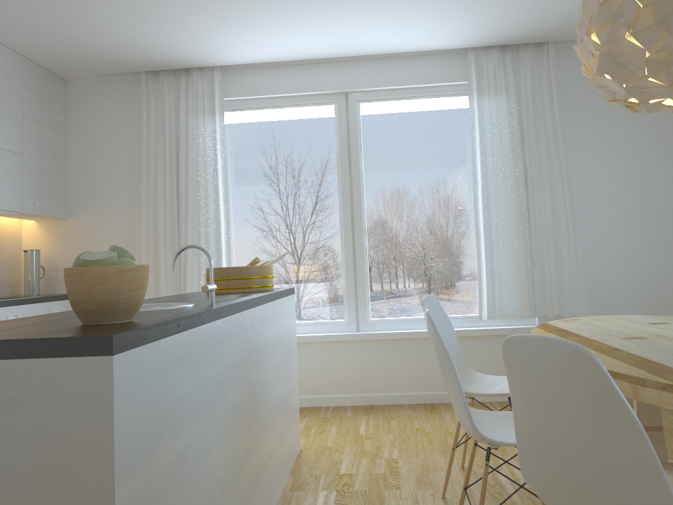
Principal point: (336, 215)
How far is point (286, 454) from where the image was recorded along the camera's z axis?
2972 mm

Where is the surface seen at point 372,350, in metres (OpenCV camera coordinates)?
(0.28, 1.04, 4.47)

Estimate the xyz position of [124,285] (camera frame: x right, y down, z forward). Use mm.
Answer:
(-517, 171, 1420)

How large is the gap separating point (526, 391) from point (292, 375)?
217cm

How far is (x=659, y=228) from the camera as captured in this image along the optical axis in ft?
14.4

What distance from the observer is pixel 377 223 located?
15.2ft

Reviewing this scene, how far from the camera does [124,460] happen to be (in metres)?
1.16

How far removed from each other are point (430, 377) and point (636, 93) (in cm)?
285

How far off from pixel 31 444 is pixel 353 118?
3.83 meters

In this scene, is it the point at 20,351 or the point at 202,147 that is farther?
the point at 202,147

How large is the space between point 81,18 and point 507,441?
345cm

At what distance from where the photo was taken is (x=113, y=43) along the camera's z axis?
4113mm

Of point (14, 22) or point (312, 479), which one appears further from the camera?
point (14, 22)

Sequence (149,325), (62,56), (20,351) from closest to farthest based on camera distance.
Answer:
(20,351) < (149,325) < (62,56)

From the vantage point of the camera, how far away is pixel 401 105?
15.4 feet

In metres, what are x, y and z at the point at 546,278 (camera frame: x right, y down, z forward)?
(1.56, 0.47, 4.32)

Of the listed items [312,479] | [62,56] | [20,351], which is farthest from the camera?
[62,56]

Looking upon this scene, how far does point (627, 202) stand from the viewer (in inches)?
174

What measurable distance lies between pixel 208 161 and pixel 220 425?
306cm

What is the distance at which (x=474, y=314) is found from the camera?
14.8 feet

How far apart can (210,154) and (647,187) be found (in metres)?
3.38

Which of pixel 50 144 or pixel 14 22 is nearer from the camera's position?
pixel 14 22

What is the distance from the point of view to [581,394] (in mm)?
1143
